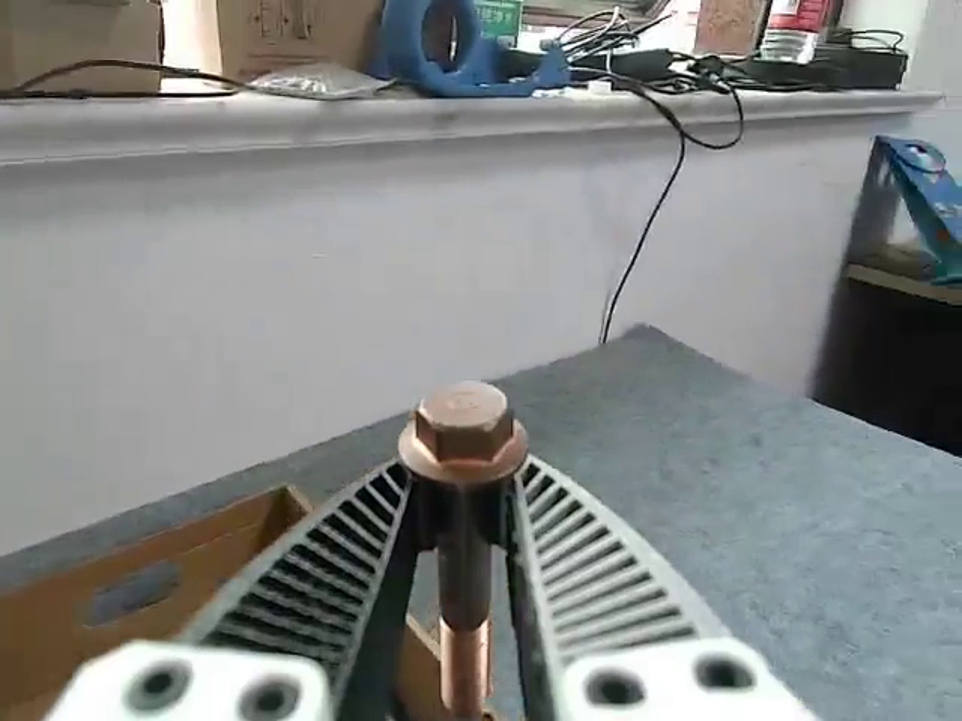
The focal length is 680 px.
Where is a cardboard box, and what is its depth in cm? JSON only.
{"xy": [248, 38], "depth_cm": 43.1}
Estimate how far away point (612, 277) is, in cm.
71.5
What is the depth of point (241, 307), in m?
0.485
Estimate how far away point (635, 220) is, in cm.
70.3
